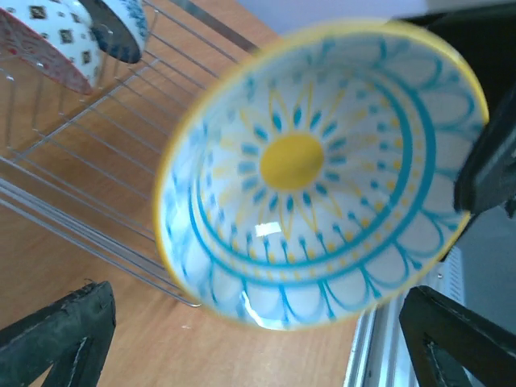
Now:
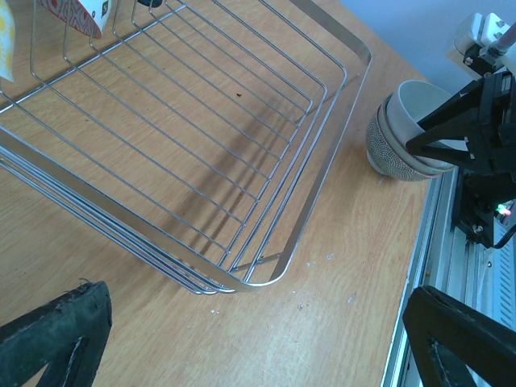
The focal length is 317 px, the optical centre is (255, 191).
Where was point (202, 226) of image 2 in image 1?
hidden
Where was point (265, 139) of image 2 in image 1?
hidden
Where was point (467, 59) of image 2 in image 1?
moved
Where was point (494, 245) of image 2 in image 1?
[444, 258]
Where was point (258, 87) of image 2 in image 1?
hidden
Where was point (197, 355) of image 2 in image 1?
[170, 367]
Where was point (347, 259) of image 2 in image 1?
hidden
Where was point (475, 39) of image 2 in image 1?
moved
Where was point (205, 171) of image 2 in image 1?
hidden
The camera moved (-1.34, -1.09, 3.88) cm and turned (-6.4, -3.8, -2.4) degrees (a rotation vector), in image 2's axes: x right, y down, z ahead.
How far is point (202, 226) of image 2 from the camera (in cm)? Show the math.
Same point in image 1: hidden, so can't triangulate
Estimated depth ≈ 27.9 cm
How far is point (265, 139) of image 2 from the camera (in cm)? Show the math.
Same point in image 1: hidden, so can't triangulate
Estimated depth ≈ 36.4 cm
